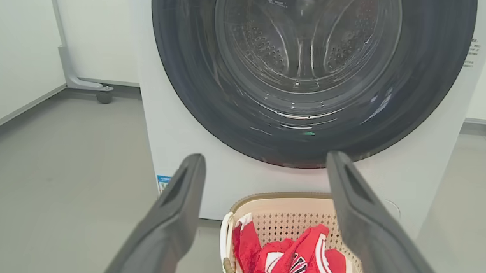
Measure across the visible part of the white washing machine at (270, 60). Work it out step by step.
Real size: about 59.9 cm
Opposite edges: (138, 60), (483, 60)
Size in pixels = 483 - 138 = 345 px
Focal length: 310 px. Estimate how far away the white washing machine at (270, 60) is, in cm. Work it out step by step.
Distance = focal length * real size / size in pixels = 310 * 59.9 / 345 = 53.8 cm
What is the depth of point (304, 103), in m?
0.589
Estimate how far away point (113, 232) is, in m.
0.650
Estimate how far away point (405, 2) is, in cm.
47.6
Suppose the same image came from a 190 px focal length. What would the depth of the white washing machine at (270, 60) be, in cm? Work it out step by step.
Distance = focal length * real size / size in pixels = 190 * 59.9 / 345 = 33.0 cm
